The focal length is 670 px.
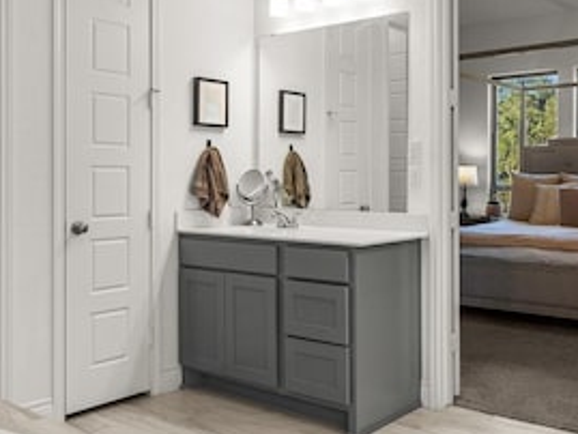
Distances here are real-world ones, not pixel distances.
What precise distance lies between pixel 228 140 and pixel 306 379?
4.91ft

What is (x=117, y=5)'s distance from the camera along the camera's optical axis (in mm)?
3386

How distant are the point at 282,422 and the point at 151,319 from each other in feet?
2.97

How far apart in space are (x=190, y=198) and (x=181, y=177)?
0.13 meters

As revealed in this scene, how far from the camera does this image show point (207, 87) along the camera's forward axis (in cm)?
374

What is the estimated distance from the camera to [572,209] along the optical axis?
18.2 ft

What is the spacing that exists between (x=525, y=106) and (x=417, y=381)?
16.1ft

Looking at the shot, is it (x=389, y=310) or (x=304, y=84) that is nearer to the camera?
(x=389, y=310)

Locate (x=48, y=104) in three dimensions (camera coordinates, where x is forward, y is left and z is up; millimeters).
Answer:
(3170, 1048, 510)

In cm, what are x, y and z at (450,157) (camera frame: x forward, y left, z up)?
(320, -79, 29)

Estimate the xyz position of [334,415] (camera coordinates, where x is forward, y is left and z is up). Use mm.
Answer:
(3087, -218, -894)

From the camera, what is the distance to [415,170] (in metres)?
3.24

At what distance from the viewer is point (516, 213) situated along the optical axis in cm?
610

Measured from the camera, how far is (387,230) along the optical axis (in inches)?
133

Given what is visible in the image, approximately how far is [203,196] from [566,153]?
425 cm

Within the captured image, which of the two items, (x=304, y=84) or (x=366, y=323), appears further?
(x=304, y=84)

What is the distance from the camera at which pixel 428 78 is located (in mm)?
3144

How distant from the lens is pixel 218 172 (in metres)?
3.76

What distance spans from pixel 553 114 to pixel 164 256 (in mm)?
4999

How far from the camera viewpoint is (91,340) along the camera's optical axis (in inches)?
133

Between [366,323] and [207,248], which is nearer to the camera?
[366,323]
